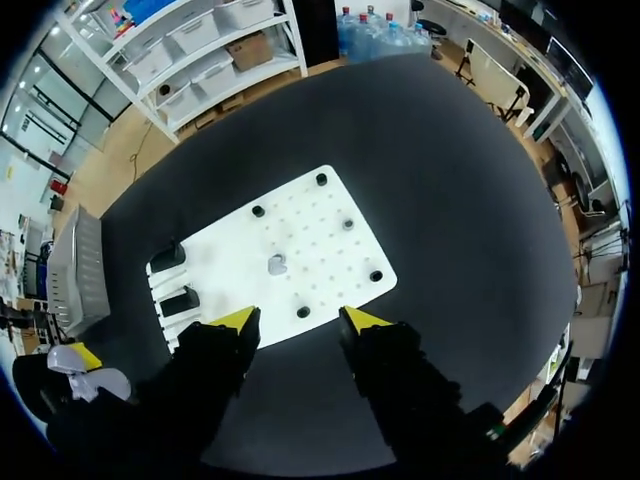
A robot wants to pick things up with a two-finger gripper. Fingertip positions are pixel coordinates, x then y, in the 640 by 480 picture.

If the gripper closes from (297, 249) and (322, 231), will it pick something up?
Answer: No

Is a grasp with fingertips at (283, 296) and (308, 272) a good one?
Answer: No

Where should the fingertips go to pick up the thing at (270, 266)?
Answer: [[265, 277], [294, 255]]

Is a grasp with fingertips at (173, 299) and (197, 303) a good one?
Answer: No

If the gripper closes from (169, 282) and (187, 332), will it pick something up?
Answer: Yes

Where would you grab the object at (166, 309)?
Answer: [[180, 286], [191, 319]]

